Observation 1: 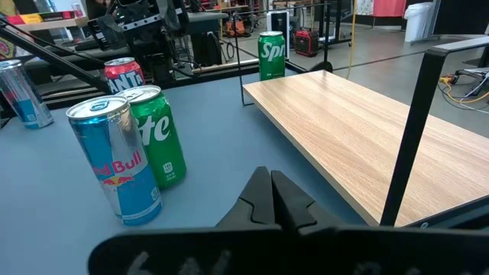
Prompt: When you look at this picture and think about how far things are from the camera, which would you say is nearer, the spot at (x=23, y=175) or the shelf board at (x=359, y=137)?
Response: the shelf board at (x=359, y=137)

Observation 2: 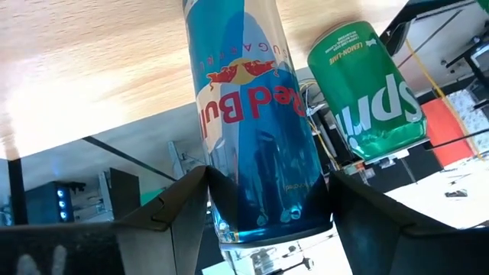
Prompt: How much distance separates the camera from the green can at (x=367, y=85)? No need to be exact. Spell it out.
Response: twenty centimetres

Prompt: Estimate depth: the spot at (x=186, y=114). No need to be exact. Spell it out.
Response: two hundred twenty-five centimetres

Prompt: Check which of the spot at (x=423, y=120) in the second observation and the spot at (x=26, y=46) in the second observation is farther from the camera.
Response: the spot at (x=423, y=120) in the second observation

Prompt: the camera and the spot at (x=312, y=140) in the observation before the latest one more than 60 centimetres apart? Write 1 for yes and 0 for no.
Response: 0

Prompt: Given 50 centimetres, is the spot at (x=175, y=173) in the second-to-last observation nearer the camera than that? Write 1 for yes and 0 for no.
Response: 1

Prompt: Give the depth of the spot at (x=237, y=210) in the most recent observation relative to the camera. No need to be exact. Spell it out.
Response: nine centimetres

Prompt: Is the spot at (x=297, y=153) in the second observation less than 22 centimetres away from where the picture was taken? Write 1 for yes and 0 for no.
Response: 1

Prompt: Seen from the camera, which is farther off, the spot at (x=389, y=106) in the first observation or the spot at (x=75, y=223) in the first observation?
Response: the spot at (x=389, y=106) in the first observation

